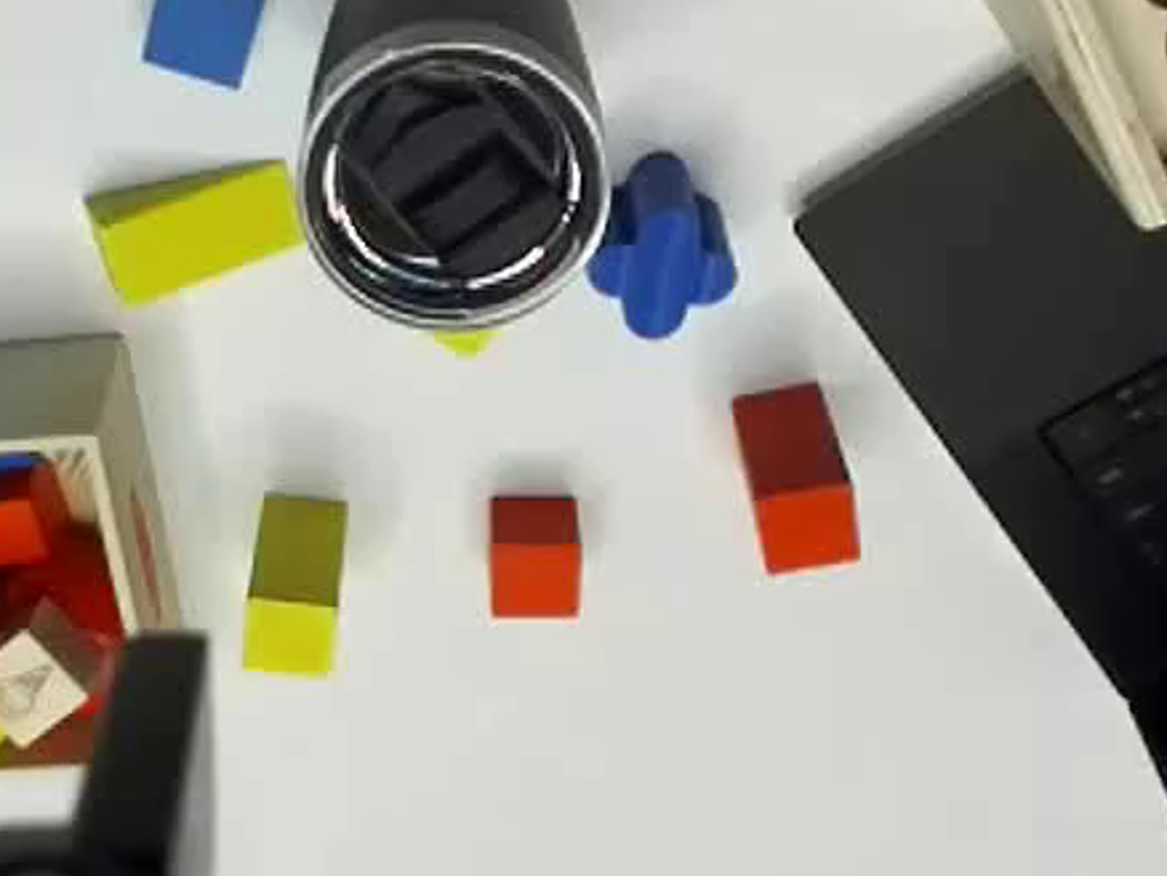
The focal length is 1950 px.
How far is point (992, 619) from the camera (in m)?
0.675
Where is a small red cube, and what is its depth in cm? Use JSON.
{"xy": [539, 555], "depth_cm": 63.3}
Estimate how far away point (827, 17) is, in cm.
56.2
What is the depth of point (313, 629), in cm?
62.2
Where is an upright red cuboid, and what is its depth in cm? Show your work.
Location: (797, 483)
Endpoints: (778, 387), (816, 569)
Apparent span = sqrt((816 - 778)^2 + (569 - 387)^2) = 186 px
Actual span ≈ 6.0 cm
Depth = focal length * actual span / apparent span = 1950 * 6.0 / 186 = 62.9 cm
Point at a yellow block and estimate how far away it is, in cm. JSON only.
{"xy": [294, 589], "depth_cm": 62.3}
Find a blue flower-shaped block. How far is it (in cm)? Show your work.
Location: (659, 246)
Endpoints: (603, 294), (714, 204)
Apparent span = sqrt((714 - 603)^2 + (294 - 204)^2) = 143 px
Actual span ≈ 4.1 cm
Depth = focal length * actual span / apparent span = 1950 * 4.1 / 143 = 55.9 cm
